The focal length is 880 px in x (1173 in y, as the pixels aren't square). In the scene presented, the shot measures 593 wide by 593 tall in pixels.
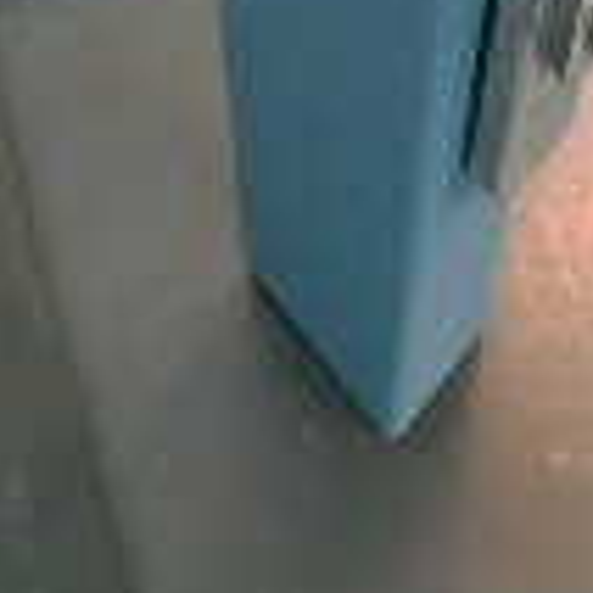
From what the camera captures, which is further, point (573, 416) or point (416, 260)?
point (573, 416)

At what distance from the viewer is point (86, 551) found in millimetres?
169

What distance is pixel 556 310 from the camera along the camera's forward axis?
197 millimetres

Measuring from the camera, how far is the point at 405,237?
14.5 centimetres

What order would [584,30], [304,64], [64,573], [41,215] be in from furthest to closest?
[41,215]
[64,573]
[304,64]
[584,30]

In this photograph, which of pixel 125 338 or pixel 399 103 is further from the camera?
pixel 125 338

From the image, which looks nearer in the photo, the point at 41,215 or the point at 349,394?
the point at 349,394

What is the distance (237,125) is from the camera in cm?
17.5

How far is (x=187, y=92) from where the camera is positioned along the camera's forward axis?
23.6cm

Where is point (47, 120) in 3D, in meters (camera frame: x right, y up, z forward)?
(-0.067, 0.036, 0.236)

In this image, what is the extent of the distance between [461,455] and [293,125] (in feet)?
0.216

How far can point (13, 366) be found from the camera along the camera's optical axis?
0.181m

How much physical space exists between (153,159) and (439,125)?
11.6cm

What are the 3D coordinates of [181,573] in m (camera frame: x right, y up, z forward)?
(-0.023, -0.041, 0.179)

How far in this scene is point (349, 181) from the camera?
0.492 ft

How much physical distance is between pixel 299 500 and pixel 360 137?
6.8cm

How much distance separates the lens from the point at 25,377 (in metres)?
0.182

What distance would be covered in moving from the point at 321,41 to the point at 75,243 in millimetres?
103

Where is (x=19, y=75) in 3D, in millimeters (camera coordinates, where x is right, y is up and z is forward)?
(-77, 46, 244)

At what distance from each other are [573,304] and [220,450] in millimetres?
82

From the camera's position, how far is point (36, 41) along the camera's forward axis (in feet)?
0.817

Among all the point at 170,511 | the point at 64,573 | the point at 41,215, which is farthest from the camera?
the point at 41,215
